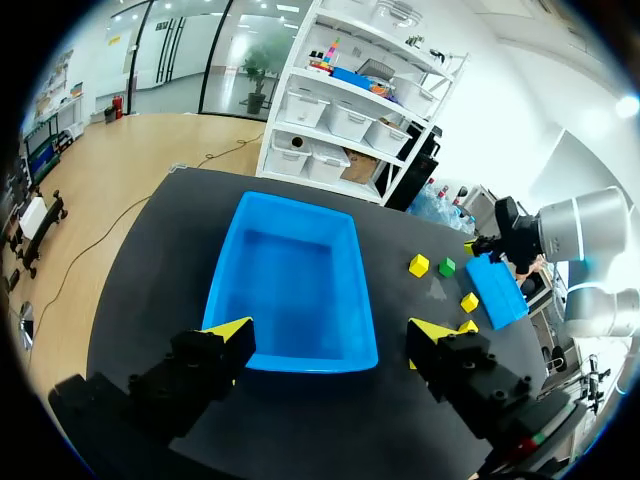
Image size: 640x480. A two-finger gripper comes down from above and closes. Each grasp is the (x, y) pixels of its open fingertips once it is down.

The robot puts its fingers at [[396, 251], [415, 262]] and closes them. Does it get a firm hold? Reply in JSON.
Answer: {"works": false, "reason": "finger_hits_object"}

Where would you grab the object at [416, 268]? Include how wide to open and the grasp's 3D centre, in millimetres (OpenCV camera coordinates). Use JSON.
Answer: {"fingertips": [[402, 259], [429, 278]], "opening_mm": 76, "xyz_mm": [182, 51, 416]}

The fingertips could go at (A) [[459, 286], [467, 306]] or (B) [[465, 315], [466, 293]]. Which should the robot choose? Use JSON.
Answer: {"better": "B", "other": "finger_hits_object"}

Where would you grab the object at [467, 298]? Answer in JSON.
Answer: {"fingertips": [[458, 295], [474, 313]]}

